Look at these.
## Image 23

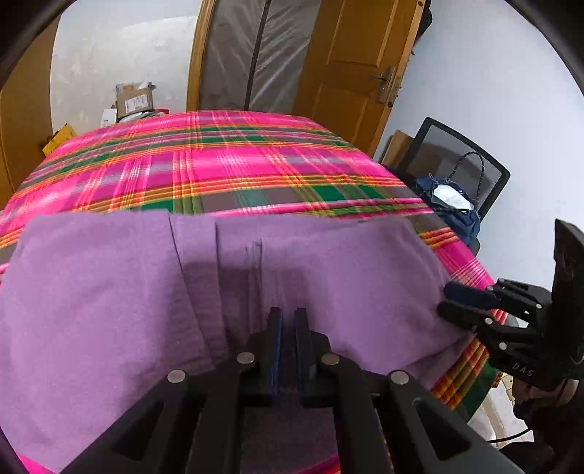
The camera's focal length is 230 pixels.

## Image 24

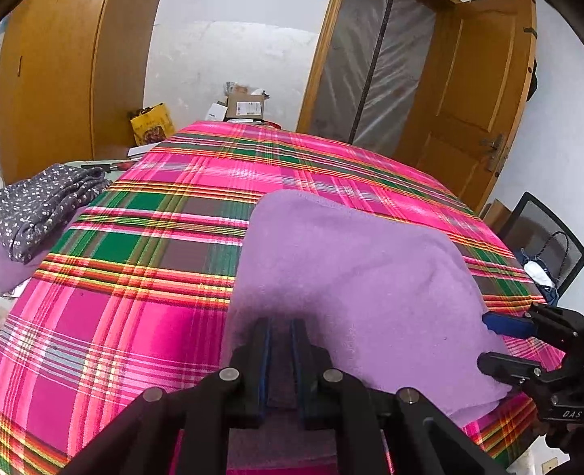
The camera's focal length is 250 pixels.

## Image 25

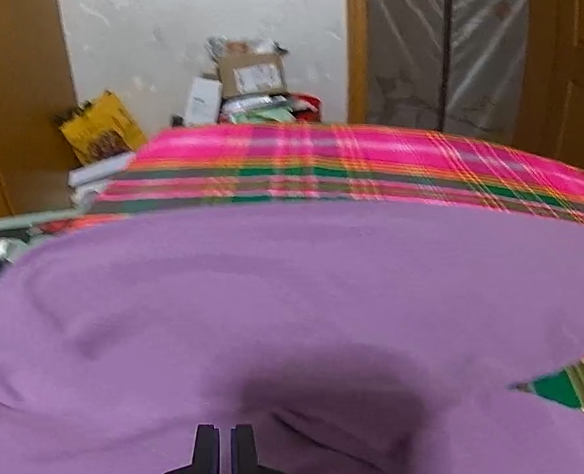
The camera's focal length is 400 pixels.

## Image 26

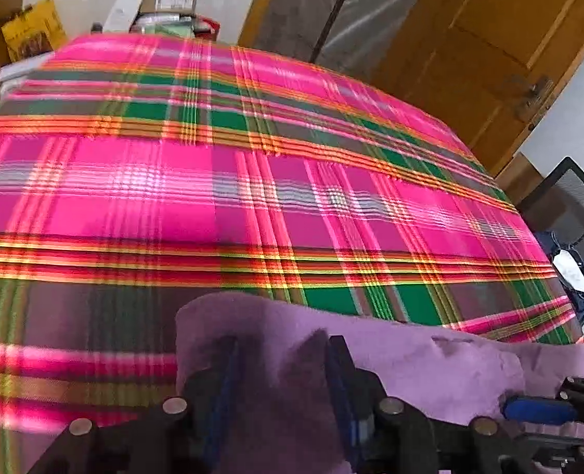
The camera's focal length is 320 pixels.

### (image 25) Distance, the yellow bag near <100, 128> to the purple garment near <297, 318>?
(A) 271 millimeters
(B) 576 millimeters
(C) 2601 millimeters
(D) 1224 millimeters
D

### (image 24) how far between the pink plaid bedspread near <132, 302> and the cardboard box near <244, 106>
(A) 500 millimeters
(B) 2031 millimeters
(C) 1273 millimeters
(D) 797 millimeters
C

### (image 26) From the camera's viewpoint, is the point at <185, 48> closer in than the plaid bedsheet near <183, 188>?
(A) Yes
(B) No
B

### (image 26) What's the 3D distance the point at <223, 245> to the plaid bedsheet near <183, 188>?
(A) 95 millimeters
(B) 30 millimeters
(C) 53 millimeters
C

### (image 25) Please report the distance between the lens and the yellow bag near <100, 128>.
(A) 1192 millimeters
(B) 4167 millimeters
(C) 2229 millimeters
A

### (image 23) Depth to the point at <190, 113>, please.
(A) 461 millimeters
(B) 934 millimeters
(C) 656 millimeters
A

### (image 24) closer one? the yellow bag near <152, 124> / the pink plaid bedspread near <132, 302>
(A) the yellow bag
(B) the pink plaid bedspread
B

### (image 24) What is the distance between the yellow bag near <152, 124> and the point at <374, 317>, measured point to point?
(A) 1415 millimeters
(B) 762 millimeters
A

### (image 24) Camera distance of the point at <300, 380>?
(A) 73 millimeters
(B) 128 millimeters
A

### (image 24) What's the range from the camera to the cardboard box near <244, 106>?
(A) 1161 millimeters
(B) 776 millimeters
A

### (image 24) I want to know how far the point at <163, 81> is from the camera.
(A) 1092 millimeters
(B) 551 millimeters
A

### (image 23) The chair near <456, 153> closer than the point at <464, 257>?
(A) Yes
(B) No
B

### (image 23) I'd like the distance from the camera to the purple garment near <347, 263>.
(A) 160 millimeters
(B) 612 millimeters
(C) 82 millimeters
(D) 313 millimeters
A

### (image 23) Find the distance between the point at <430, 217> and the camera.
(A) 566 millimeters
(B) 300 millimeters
B

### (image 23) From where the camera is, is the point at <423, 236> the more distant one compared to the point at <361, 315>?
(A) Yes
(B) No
A

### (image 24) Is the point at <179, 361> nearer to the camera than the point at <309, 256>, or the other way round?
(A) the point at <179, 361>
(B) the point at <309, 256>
A

